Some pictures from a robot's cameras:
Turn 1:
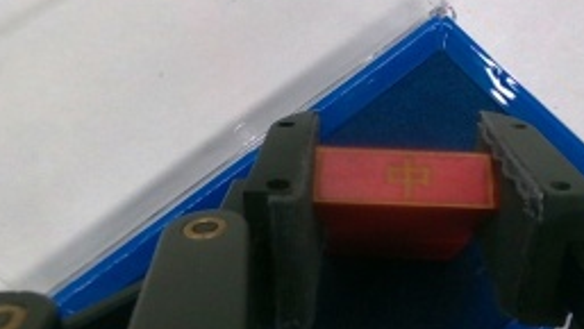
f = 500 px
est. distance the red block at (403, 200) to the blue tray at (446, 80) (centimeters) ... 5.6
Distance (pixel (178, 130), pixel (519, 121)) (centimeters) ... 9.9
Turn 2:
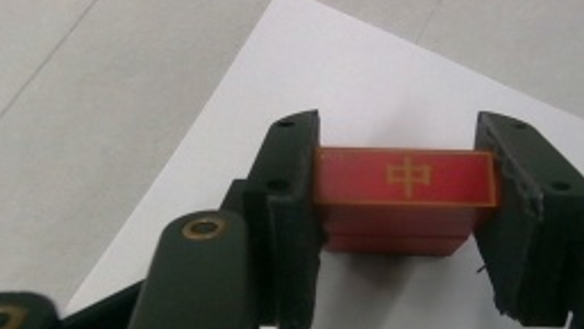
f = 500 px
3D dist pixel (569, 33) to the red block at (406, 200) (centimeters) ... 8.9
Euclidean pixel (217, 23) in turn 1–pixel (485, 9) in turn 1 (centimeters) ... 8.8
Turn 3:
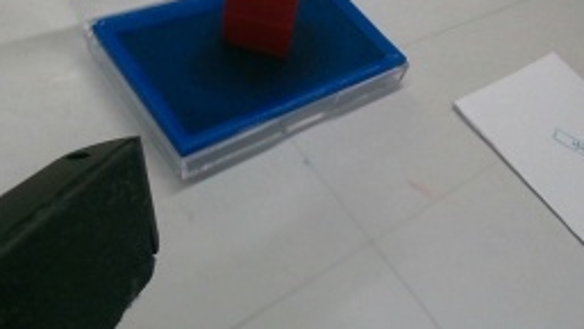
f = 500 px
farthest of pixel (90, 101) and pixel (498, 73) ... pixel (498, 73)
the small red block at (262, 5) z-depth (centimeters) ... 23.1
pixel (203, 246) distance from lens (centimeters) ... 20.5
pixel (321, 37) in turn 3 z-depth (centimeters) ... 26.8
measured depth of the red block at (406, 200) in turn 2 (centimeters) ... 9.2
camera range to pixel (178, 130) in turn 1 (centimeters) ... 15.6
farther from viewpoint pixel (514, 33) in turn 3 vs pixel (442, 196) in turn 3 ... pixel (514, 33) in turn 3
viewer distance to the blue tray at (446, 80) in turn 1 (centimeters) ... 13.5
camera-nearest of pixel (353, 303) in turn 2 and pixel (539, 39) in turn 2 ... pixel (353, 303) in turn 2
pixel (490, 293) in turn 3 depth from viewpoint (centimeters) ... 21.0
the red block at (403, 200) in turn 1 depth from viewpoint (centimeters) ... 9.3
